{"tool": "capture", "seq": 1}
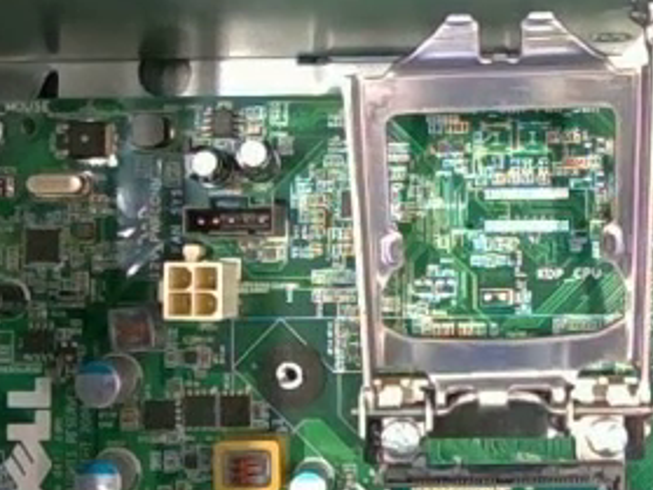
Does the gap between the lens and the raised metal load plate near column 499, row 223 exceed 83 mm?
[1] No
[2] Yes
[2]
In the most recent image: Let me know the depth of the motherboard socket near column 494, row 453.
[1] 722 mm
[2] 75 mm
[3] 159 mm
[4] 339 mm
[3]
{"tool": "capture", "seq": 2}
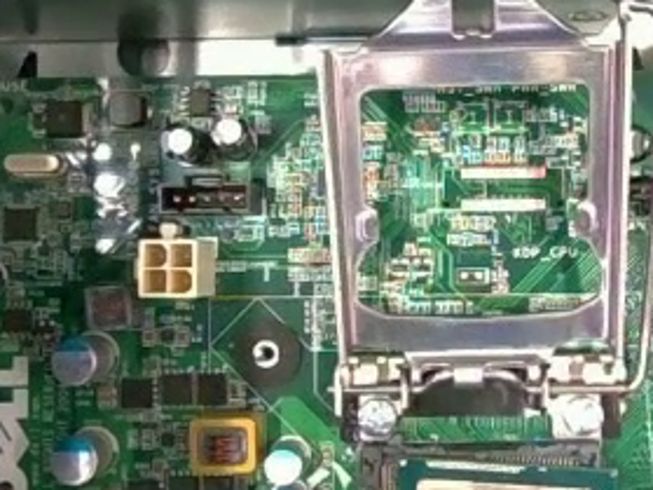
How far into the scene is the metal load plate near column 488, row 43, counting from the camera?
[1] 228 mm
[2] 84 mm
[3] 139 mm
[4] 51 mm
[3]
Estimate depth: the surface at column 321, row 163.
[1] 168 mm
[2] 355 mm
[1]
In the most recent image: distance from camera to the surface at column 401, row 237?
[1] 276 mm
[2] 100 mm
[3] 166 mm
[3]
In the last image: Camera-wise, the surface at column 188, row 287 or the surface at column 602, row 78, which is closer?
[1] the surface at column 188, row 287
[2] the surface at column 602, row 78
[2]
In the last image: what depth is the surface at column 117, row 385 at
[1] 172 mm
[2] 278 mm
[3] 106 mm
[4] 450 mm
[1]
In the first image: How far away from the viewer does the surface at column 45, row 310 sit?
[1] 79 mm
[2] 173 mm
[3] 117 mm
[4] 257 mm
[2]
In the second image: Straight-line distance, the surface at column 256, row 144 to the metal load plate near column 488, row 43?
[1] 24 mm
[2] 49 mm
[2]
